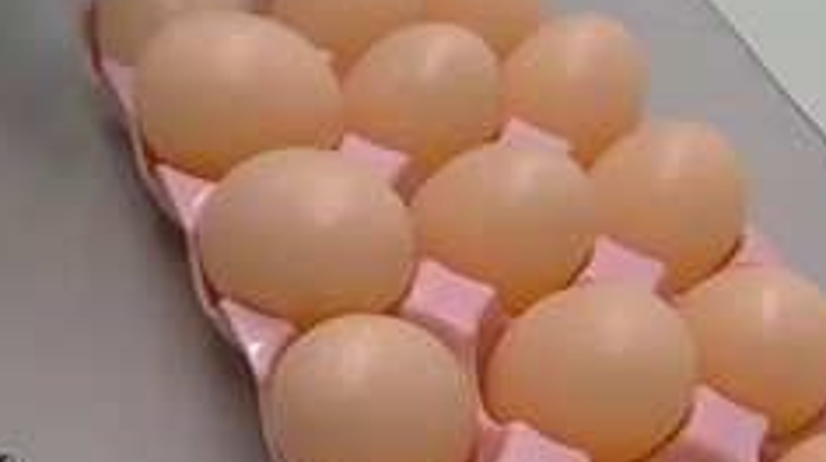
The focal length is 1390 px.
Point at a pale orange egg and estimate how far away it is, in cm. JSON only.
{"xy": [236, 89], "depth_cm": 30.9}
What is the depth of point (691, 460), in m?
0.28
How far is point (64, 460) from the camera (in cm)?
28.9
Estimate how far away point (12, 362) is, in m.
0.30
